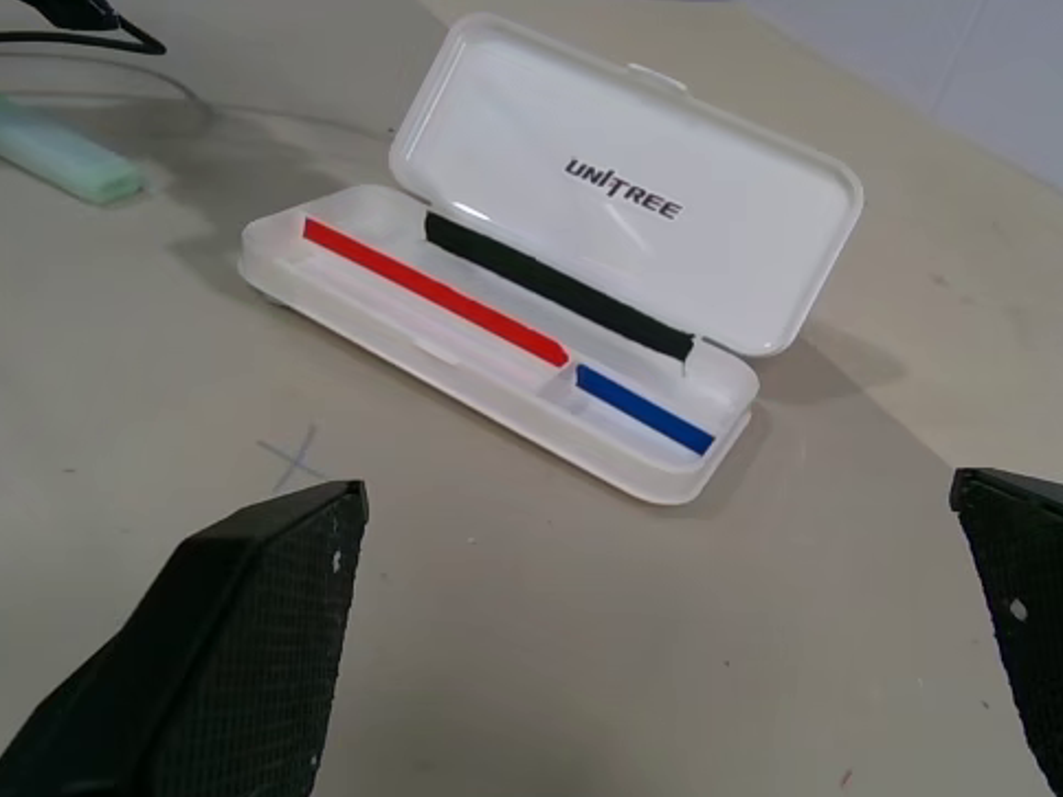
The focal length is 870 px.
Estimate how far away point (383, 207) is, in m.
0.352
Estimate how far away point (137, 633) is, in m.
0.065
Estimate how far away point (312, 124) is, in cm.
43.6
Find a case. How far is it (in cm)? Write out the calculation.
Position in the image: (578, 159)
Edges: (458, 398), (639, 66)
Size in pixels = √((639 − 458)² + (398 − 66)²) = 378 px
Physical size ≈ 13.8 cm
Distance from the camera = focal length × physical size / size in pixels = 870 × 13.8 / 378 = 31.8 cm
